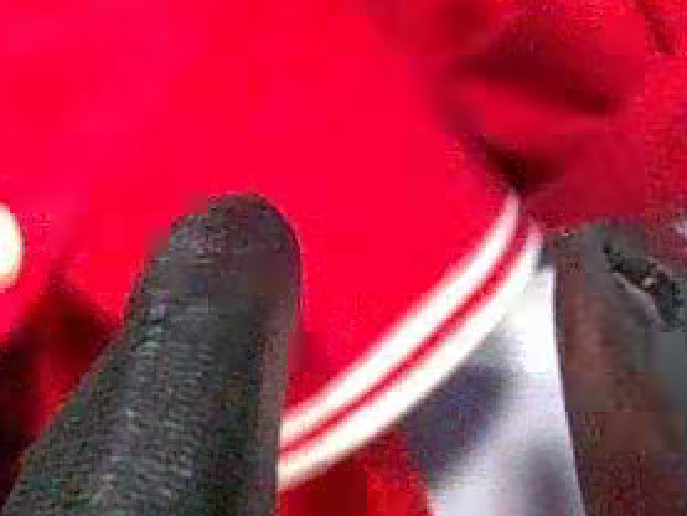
[INFO] estimated depth of the red cuff at pixel (x=390, y=336): 13.7 centimeters
[INFO] estimated depth of the spot at pixel (x=641, y=45): 15.9 centimeters
[INFO] Euclidean distance the spot at pixel (x=683, y=286) to the red cuff at pixel (x=390, y=336): 6.1 centimeters
[INFO] the spot at pixel (x=207, y=155) distance from lens: 13.3 centimeters
[INFO] more distant of the spot at pixel (x=145, y=150) / the spot at pixel (x=680, y=63): the spot at pixel (x=680, y=63)
[INFO] camera-to-spot at pixel (x=683, y=286) distance: 8.0 centimeters
[INFO] 3D distance between the spot at pixel (x=207, y=155) and the spot at pixel (x=641, y=45): 7.4 centimeters
